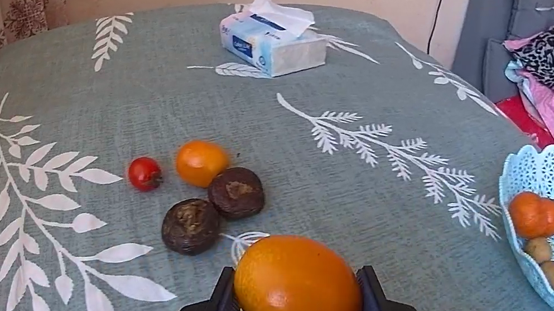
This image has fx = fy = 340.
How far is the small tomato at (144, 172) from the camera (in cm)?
26.4
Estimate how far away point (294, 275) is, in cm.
10.0
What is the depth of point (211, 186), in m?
0.242
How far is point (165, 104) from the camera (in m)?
0.340
